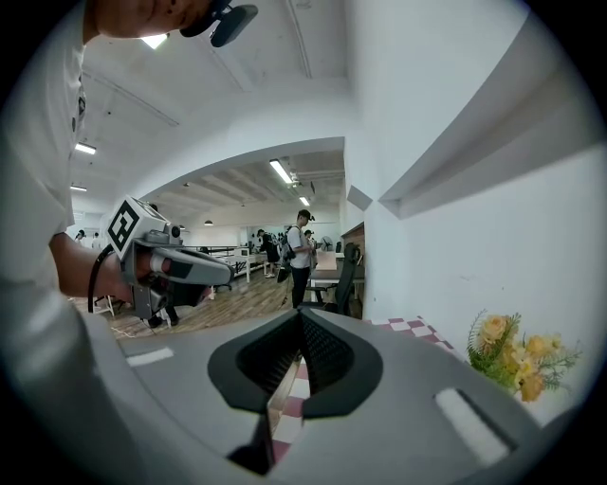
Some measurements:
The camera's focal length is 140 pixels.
What's the camera depth reading for pixel (219, 242)?
A) 16 ft
B) 8 ft
-> A) 16 ft
What's the range from the camera to pixel (231, 160), in feet? Roughly is fine.
-> 5 ft
Distance between pixel (175, 185) and pixel (413, 303) please
A) 11 ft
B) 19 ft
C) 6 ft
-> A) 11 ft
Which is at a greater distance from the camera, pixel (175, 185) or pixel (413, 303)?
A) pixel (175, 185)
B) pixel (413, 303)
-> A) pixel (175, 185)
Which is further into the scene, pixel (367, 132) or pixel (257, 238)?
A) pixel (257, 238)
B) pixel (367, 132)
-> A) pixel (257, 238)
What's the distance from my viewpoint to pixel (321, 194)?
A) 2 ft
B) 16 ft
C) 8 ft
D) 4 ft
-> B) 16 ft
Kindly provide the distance between pixel (367, 132) and pixel (219, 242).
A) 18 ft
B) 13 ft
-> A) 18 ft
